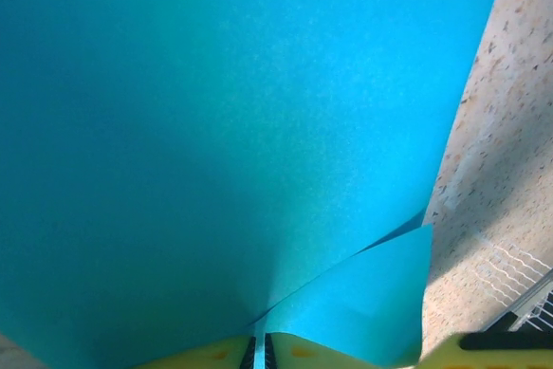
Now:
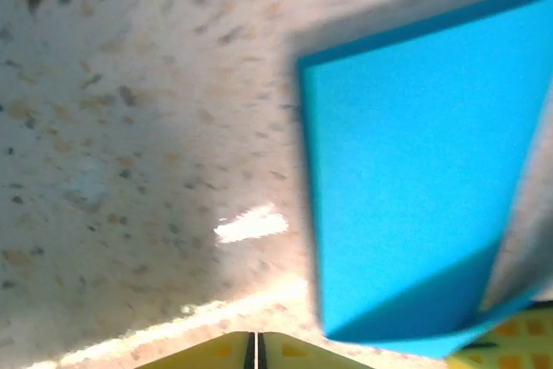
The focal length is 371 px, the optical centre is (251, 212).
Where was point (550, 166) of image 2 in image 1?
[500, 83]
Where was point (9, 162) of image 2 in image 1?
out of view
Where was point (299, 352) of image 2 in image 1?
on the gripper
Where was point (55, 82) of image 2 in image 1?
out of view
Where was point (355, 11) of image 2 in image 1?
out of view
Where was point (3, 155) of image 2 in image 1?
out of view
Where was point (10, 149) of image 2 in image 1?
out of view
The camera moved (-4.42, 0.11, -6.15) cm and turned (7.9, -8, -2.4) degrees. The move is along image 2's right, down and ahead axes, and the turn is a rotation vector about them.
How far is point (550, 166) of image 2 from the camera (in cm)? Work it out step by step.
Match in image 1: (500, 83)
Lens distortion: small
Without the rotation = (500, 83) rotated by (-7.9, 8, 2.4) degrees = (576, 139)
Parallax in y = 139 − 166 = -27 px
Pixels from centre = 139 − 212 = -73 px
Depth = (focal length × move down − pixels from centre × move ahead) ÷ parallax = (371 × 0.11 − (-73) × (-6.15)) ÷ (-27) = (40.81 − 448.95) ÷ (-27) = -408.14 ÷ (-27) = 15.1 cm
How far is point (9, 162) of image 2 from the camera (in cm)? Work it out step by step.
Match in image 1: out of view, so can't triangulate
Depth by eye ≈ 6.3 cm
